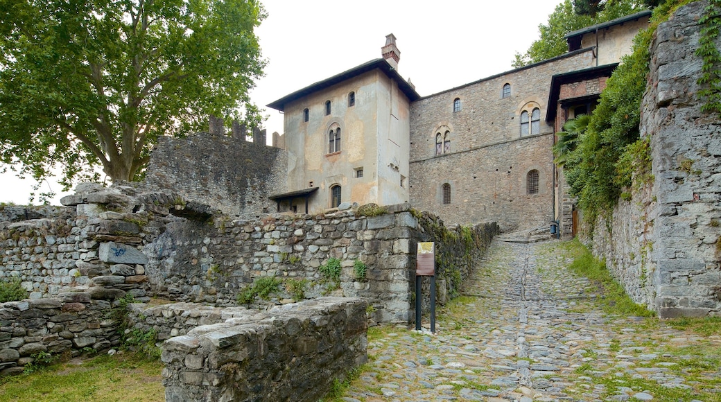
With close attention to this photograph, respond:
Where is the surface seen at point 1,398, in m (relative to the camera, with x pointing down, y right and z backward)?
(2.30, -4.18, -4.53)

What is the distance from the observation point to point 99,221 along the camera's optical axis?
704 centimetres

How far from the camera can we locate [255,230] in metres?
8.84

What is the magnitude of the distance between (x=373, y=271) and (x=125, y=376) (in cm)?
419

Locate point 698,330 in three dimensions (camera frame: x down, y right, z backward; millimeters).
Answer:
(1967, 5142, -5918)

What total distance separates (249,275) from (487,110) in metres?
24.4

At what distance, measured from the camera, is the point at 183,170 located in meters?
22.2

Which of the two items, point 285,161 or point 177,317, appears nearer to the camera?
point 177,317

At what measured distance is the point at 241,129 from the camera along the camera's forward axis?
1042 inches

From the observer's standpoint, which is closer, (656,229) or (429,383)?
(429,383)

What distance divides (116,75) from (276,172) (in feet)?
38.3

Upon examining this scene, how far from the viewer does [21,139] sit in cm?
1909

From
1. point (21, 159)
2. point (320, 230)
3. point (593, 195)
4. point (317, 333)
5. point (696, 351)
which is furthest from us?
point (21, 159)

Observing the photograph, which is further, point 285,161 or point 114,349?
point 285,161

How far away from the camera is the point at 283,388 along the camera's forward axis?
343cm

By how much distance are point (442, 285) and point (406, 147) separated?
22.8 m

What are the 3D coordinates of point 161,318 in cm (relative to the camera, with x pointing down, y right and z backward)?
(181, -306, -599)

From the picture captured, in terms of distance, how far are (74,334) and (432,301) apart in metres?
5.80

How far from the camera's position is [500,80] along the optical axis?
91.8 feet

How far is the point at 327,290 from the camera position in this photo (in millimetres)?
7773

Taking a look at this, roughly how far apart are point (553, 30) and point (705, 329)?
1309 inches

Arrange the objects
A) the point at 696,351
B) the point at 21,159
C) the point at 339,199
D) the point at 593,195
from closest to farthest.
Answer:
the point at 696,351, the point at 593,195, the point at 21,159, the point at 339,199

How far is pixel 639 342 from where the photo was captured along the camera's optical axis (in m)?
5.73
